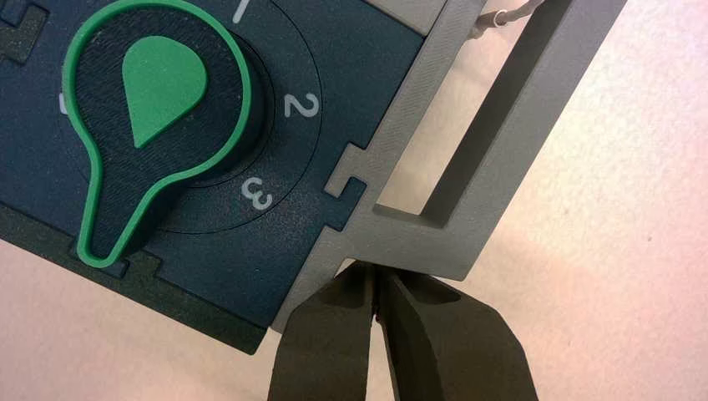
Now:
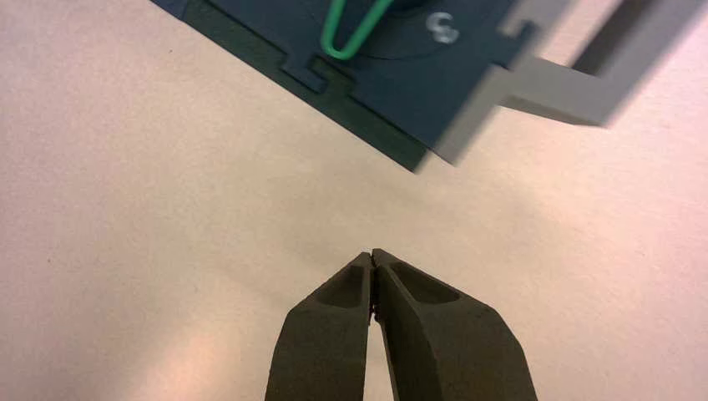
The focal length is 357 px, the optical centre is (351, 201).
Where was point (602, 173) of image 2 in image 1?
[535, 276]
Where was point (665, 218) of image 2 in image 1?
[605, 319]
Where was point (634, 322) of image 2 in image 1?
out of view
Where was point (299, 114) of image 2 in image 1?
hidden
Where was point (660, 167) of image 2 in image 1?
[592, 267]
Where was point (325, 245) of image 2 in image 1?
[244, 376]
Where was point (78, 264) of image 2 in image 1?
out of view
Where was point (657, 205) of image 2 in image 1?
[595, 305]
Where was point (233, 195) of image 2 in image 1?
[136, 327]
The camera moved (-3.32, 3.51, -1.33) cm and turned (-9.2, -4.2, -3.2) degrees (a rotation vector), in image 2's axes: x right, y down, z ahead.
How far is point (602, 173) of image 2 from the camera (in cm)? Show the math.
Match in image 1: (535, 276)
Lens distortion: small
Corrected for the turn = (535, 276) rotated by (9.2, 4.2, 3.2) degrees = (562, 230)
Parallax in y = 230 - 173 = 57 px
Pixels from centre = 230 - 201 = 29 px
Depth = (focal length * move down - pixels from centre * move ahead) / parallax = (357 * 3.51 - 29 * (-1.33)) / 57 = (1253.07 - (-38.57)) / 57 = 1291.64 / 57 = 22.7 cm
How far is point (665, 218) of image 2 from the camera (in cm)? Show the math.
Match in image 1: (605, 319)
Lens distortion: small
Corrected for the turn = (605, 319) rotated by (9.2, 4.2, 3.2) degrees = (629, 277)
Parallax in y = 277 - 218 = 59 px
Pixels from centre = 277 - 201 = 76 px
Depth = (focal length * move down - pixels from centre * move ahead) / parallax = (357 * 3.51 - 76 * (-1.33)) / 59 = (1253.07 - (-101.08)) / 59 = 1354.15 / 59 = 23.0 cm
